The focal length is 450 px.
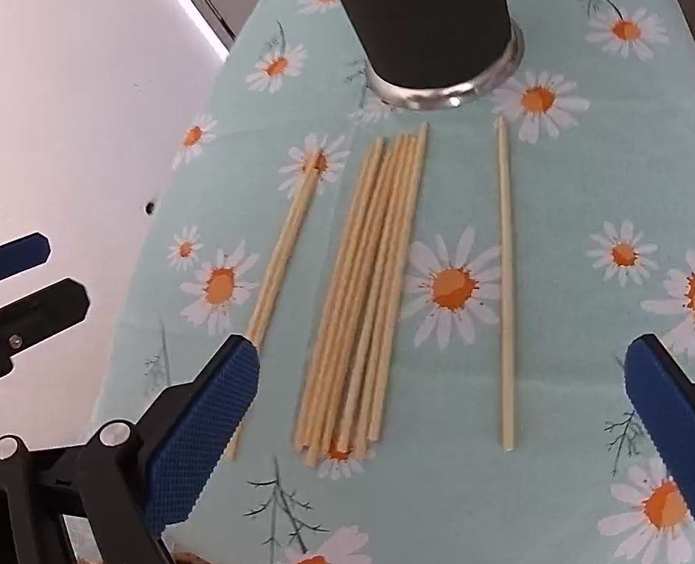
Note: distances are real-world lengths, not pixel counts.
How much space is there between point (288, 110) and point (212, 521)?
29.8 cm

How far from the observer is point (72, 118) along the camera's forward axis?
119.4 centimetres

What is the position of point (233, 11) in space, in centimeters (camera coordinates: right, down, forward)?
(-49.1, -100.8, 149.0)

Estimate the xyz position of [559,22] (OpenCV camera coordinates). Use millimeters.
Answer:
(148, -188, 263)

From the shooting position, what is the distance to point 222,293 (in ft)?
0.97

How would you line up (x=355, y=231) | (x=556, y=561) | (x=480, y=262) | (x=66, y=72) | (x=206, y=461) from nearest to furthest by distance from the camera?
(x=206, y=461), (x=556, y=561), (x=480, y=262), (x=355, y=231), (x=66, y=72)

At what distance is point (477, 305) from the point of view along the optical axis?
0.733 ft

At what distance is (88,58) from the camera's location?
1.18 metres

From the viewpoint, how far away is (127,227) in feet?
4.83

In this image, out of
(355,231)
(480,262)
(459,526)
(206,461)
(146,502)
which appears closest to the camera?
(146,502)

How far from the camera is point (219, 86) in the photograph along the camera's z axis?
393 millimetres

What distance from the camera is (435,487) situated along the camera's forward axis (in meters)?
0.20

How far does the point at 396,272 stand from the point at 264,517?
161mm

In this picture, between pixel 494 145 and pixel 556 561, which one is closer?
pixel 556 561

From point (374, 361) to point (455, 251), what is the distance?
73 millimetres

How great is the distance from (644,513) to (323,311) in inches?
7.81

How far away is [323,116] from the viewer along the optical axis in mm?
317

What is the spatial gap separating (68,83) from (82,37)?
161 mm

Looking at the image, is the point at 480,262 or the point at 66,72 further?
the point at 66,72

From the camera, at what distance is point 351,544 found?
0.21m

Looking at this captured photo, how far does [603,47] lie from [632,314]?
0.19 m

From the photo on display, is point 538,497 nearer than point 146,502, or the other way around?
point 146,502

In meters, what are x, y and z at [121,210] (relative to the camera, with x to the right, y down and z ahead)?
(-0.802, -0.215, 1.440)
